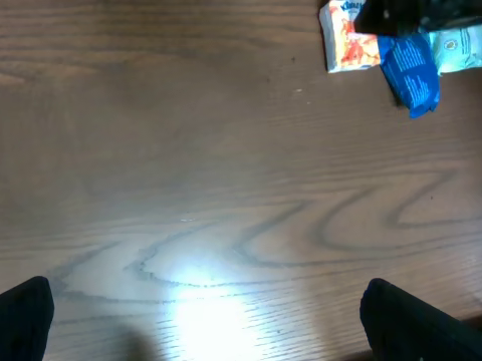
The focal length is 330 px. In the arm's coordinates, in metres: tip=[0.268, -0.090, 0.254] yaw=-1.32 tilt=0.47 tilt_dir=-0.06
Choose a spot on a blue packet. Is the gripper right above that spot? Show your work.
Blue packet: at (409, 68)
Spot straight below the gripper: (167, 208)
Error right in the image: about 0.274 m
Error up in the image: about 0.160 m
Image right, in the arm's axes = (cos(yaw), sin(yaw)) = (cos(-1.32), sin(-1.32)) = (0.248, -0.969)
Image up, in the arm's axes = (-sin(yaw), cos(yaw)) = (0.969, 0.248)
Move = error right * image right + error up * image up = 0.274 * (0.248, -0.969) + 0.160 * (0.969, 0.248) = (0.223, -0.226) m
New position = tip + move = (0.268, -0.090) + (0.223, -0.226) = (0.491, -0.316) m
Length of the move = sqrt(0.223^2 + (-0.226)^2) = 0.317 m
Lined up (within 0.02 m)? 0.317 >= 0.02, so no
